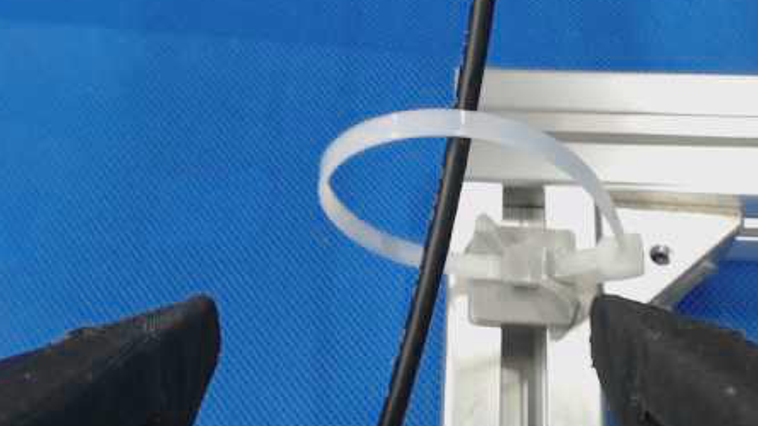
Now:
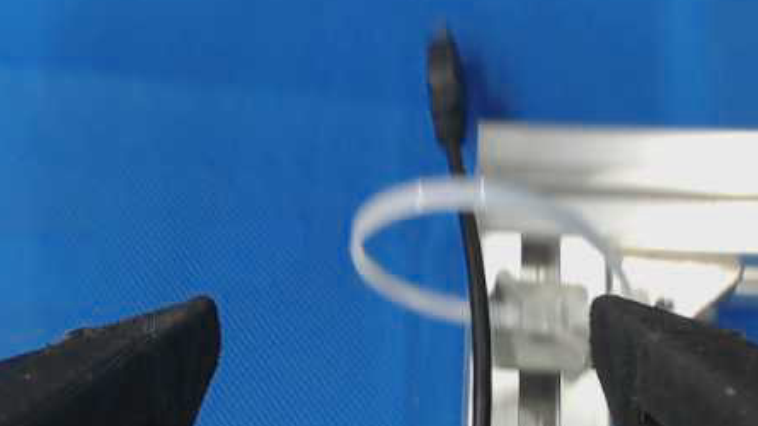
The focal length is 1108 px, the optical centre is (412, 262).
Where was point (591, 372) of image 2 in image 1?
[581, 326]
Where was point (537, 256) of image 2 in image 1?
[520, 200]
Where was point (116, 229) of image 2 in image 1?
[72, 185]
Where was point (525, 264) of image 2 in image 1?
[507, 210]
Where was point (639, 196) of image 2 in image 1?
[631, 139]
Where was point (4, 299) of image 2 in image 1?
out of view
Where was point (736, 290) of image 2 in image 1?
[738, 238]
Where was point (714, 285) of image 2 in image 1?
[714, 232]
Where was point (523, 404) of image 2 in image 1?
[506, 363]
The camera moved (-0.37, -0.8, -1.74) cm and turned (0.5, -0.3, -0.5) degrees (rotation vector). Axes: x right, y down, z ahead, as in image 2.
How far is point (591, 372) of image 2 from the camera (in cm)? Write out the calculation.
Match in image 1: (581, 326)
Lens distortion: small
Without the rotation = (581, 326) rotated by (-0.5, 0.3, 0.5) degrees = (586, 337)
Disparity in y = 337 − 372 = -35 px
Pixels from centre = 337 − 262 = 75 px
Depth = (focal length × move down − pixels from centre × move ahead) ÷ disparity = (1108 × (-0.8) − 75 × (-1.74)) ÷ (-35) = (-886.4 − (-130.5)) ÷ (-35) = -755.9 ÷ (-35) = 21.6 cm
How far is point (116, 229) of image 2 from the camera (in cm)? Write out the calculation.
Match in image 1: (72, 185)
Lens distortion: small
Without the rotation = (72, 185) rotated by (-0.5, 0.3, 0.5) degrees = (79, 192)
Disparity in x = 79 − 116 = -37 px
Pixels from centre = 79 − 412 = -333 px
Depth = (focal length × move right − pixels from centre × move ahead) ÷ disparity = (1108 × (-0.37) − (-333) × (-1.74)) ÷ (-37) = (-409.96 − 579.42) ÷ (-37) = -989.38 ÷ (-37) = 26.7 cm
